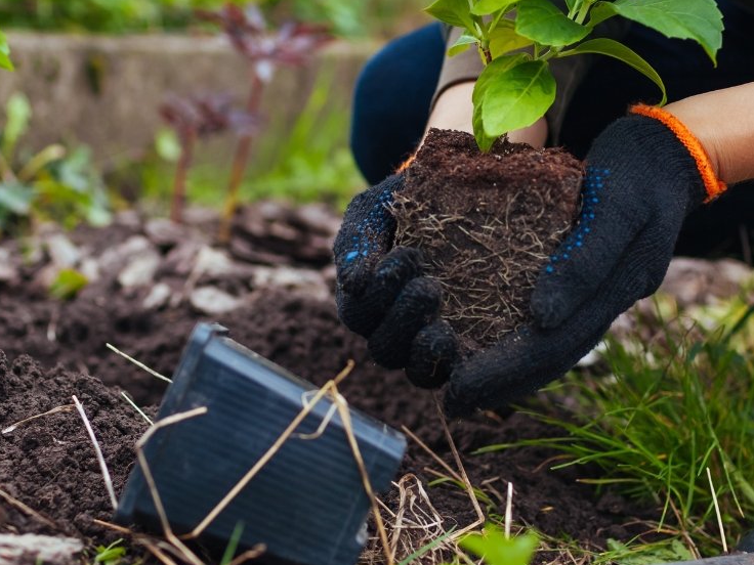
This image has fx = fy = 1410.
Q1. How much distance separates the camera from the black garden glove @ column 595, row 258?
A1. Roughly 745 millimetres

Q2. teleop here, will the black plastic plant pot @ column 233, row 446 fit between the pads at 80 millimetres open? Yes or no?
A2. No

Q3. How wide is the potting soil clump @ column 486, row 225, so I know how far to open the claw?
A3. Roughly 95 millimetres

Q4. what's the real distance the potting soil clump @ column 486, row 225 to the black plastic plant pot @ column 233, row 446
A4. Roughly 188 millimetres

